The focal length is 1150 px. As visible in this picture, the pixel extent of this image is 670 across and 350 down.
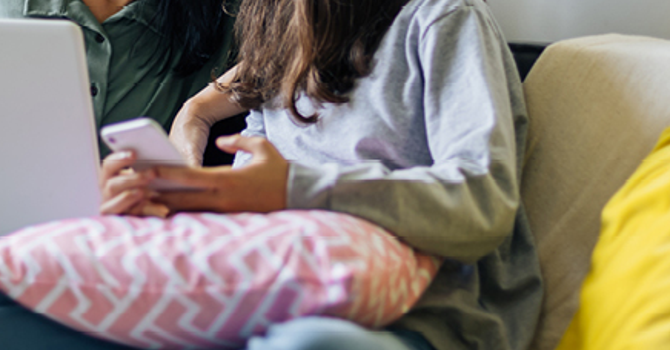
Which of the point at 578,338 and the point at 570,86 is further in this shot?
the point at 570,86

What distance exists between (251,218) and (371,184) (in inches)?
5.1

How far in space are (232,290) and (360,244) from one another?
12 centimetres

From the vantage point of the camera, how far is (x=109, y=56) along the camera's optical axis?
5.52 feet

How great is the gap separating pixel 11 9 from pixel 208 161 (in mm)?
386

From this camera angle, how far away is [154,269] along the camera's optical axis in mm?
1019

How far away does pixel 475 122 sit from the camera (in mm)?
1188

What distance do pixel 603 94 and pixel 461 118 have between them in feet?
0.72

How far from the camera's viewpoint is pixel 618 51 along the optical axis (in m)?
1.34

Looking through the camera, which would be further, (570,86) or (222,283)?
(570,86)

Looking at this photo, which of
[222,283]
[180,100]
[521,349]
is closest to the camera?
[222,283]

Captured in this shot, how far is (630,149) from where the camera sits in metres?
1.29

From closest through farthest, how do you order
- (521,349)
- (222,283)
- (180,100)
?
(222,283), (521,349), (180,100)

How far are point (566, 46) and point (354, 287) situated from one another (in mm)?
527

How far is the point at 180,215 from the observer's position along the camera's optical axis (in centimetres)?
110

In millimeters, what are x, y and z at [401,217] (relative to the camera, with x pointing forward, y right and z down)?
(1115, 64, 40)

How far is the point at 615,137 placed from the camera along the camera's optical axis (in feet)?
4.29

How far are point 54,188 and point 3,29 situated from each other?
177mm

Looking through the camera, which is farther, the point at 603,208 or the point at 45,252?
the point at 603,208

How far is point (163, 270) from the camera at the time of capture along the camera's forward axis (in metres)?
1.02

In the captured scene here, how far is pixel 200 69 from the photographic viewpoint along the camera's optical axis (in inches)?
67.3

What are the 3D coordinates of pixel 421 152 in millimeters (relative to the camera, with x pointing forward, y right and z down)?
(1285, 96, -25)

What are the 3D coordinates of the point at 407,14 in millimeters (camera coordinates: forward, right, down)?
(1303, 83, -182)
